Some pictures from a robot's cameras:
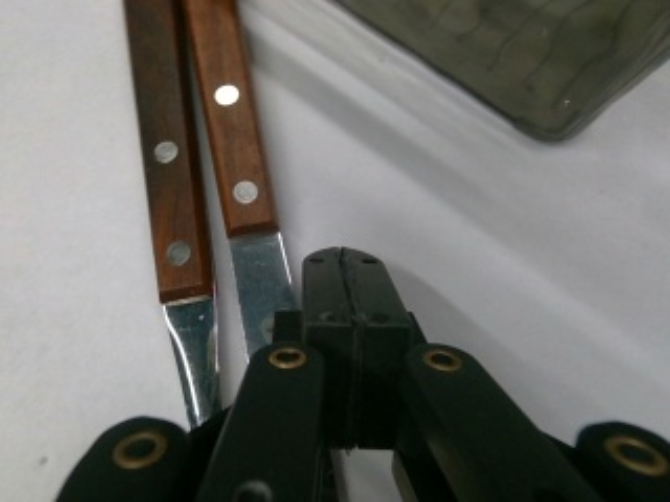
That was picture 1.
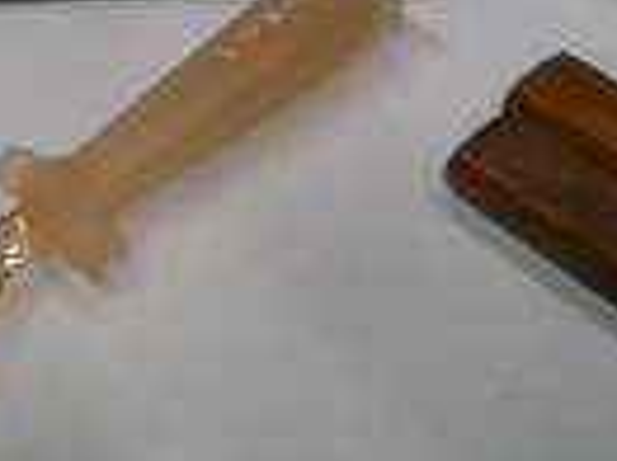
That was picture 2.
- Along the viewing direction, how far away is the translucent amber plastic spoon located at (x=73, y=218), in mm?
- 167 millimeters
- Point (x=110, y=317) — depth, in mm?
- 163 millimeters
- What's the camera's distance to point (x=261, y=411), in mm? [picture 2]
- 154 millimeters
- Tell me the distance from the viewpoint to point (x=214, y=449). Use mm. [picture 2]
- 150 millimeters
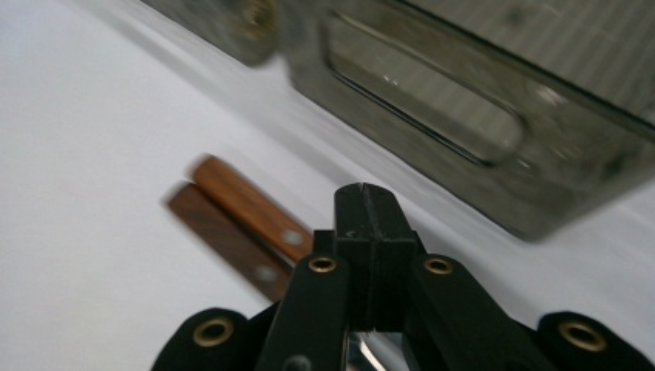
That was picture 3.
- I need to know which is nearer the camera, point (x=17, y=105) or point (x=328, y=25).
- point (x=328, y=25)
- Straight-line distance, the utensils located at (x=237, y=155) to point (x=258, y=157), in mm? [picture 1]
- 5 millimeters
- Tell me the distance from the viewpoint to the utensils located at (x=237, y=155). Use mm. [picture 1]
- 110 millimeters
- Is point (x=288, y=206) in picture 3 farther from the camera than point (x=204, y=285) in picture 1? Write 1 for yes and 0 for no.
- 1
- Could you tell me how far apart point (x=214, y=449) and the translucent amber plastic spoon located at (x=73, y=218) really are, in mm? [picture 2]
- 44 millimeters
